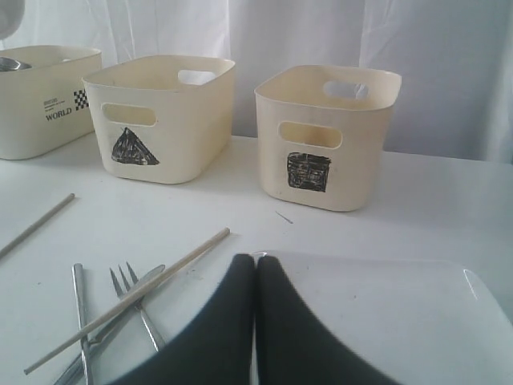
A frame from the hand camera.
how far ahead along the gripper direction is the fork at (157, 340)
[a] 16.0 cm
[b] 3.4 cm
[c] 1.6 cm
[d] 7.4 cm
a
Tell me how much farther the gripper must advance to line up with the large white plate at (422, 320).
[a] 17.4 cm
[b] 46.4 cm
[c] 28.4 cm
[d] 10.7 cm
a
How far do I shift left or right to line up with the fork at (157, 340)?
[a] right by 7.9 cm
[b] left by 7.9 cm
b
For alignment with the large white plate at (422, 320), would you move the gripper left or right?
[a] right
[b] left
a
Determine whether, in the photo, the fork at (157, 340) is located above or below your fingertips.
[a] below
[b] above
a
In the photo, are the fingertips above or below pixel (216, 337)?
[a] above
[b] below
a
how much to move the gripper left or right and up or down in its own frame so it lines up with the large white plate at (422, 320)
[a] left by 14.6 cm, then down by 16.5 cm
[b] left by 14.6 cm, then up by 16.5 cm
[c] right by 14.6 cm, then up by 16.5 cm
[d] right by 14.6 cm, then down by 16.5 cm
d
